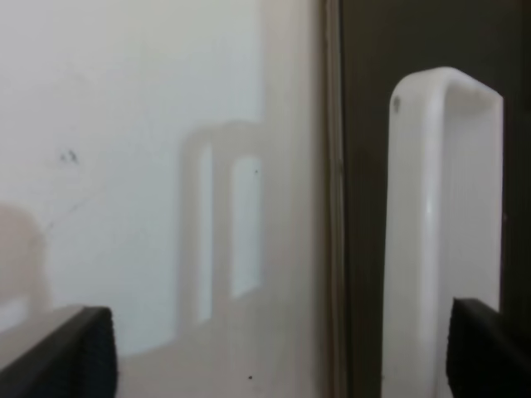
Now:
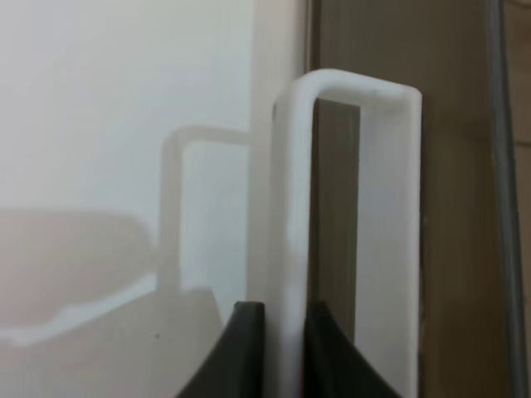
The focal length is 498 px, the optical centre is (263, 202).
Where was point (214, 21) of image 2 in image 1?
out of view
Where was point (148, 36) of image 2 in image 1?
out of view
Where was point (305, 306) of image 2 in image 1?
on the gripper
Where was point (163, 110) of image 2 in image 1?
out of view
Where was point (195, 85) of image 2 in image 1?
out of view
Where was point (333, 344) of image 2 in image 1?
on the gripper
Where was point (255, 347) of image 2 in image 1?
on the gripper
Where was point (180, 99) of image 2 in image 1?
out of view
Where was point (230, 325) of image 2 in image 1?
on the gripper
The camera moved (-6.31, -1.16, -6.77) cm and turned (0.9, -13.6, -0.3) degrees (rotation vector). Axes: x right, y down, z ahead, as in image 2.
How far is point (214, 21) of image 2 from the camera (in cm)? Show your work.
Same point in image 1: out of view, so can't triangulate
Estimated depth ~ 18.2 cm
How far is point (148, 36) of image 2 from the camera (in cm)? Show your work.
Same point in image 1: out of view, so can't triangulate
Estimated depth ~ 17.0 cm
